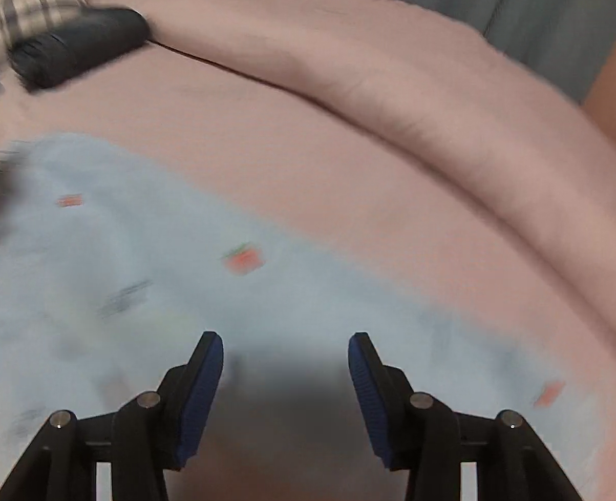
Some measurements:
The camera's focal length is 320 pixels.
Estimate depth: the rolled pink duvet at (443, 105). Approximately 23.3 centimeters.
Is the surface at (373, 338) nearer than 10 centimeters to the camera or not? No.
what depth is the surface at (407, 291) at Approximately 19.4 centimeters.
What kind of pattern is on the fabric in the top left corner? A checked pattern
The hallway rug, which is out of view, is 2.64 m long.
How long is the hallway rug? 2.64 m
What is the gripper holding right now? The gripper isn't holding anything; its fingers are open and apart.
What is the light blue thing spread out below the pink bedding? A piece of fabric
